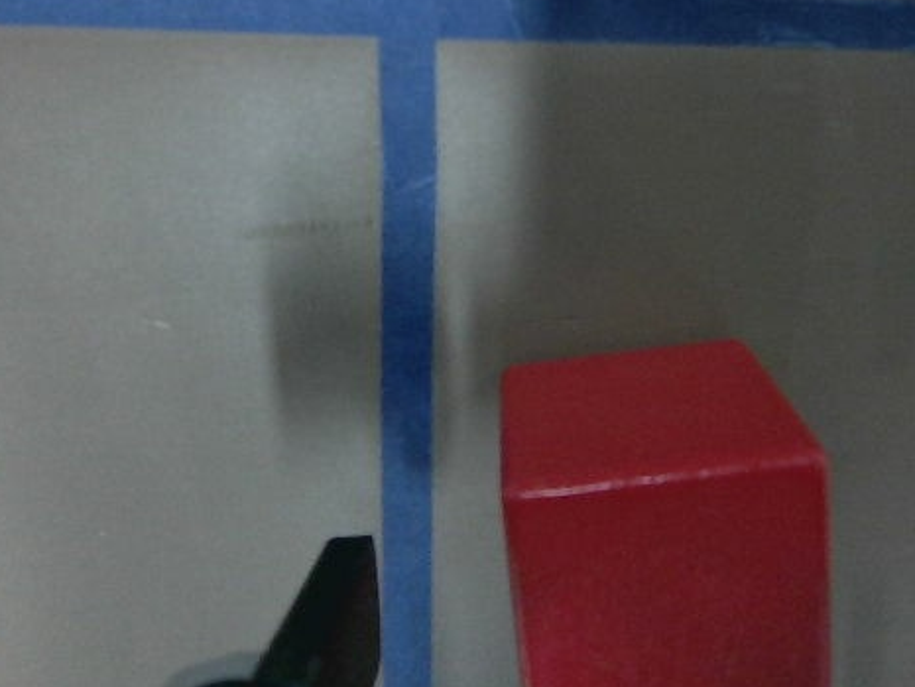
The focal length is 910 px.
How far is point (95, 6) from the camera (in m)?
0.17
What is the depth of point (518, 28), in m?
0.17
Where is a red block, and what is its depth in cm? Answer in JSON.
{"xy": [666, 477], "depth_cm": 14.0}
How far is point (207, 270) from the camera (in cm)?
17.9
